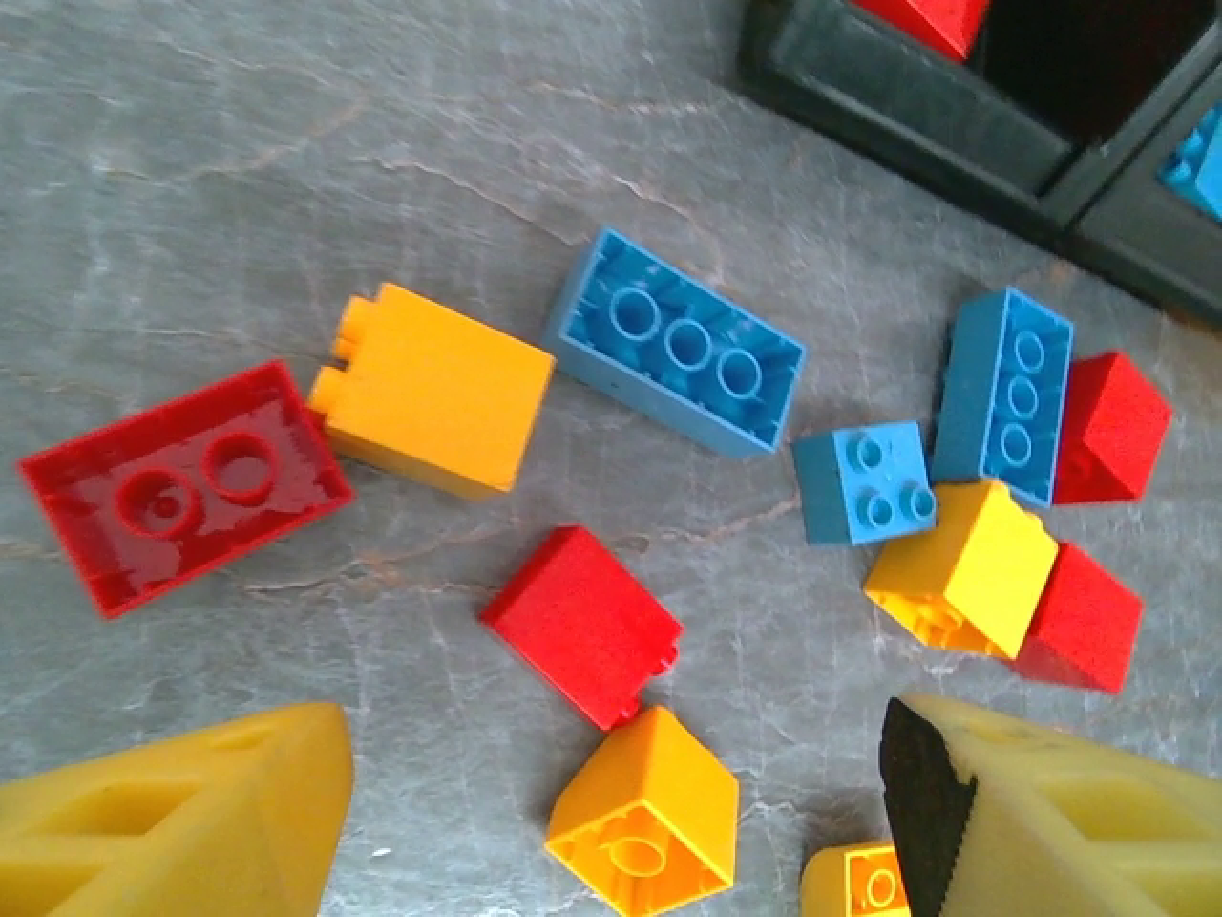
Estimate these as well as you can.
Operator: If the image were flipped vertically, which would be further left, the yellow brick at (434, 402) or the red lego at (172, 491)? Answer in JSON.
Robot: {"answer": "the red lego"}
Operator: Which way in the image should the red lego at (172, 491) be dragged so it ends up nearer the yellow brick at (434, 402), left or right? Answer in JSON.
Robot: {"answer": "right"}
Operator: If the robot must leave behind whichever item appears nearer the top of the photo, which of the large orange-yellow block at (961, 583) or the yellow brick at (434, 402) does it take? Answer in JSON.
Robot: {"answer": "the large orange-yellow block"}
